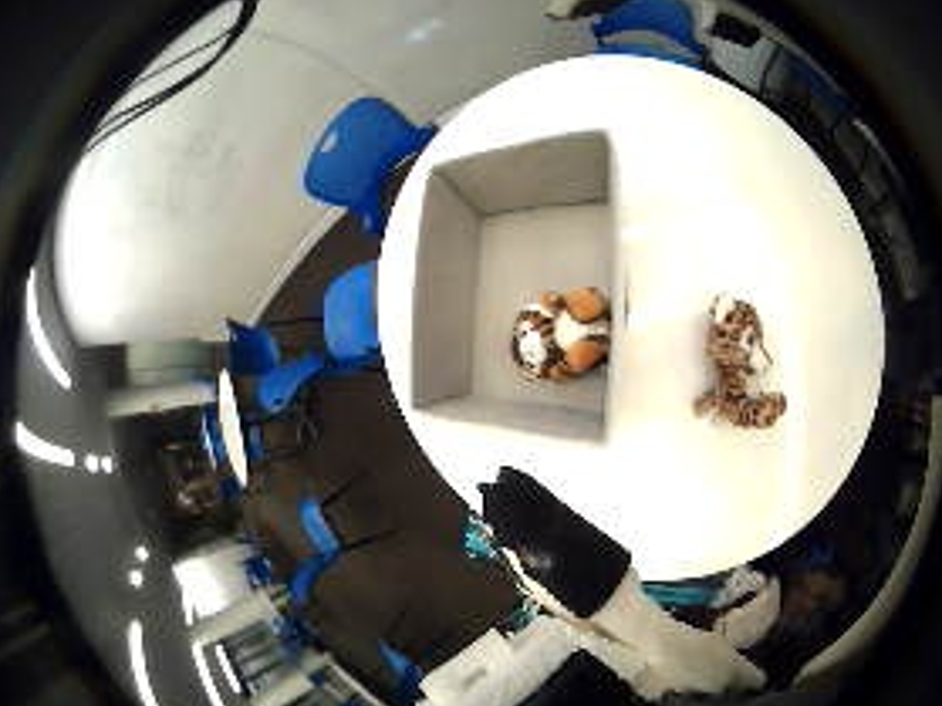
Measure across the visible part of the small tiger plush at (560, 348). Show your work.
Physical span ≈ 10.9 cm
Opposite edges: (560, 295), (560, 380)
Span in the image = 380 - 295 = 85 px
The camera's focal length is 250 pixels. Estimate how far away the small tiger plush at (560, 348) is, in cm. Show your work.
Depth = focal length × physical span / span in the image = 250 × 10.9 / 85 = 32.1 cm
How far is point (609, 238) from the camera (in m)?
0.308
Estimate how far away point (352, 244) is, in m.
1.759
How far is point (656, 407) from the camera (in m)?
0.313
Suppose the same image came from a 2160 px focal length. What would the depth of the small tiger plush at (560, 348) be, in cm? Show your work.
Depth = focal length × physical span / span in the image = 2160 × 10.9 / 85 = 277.0 cm
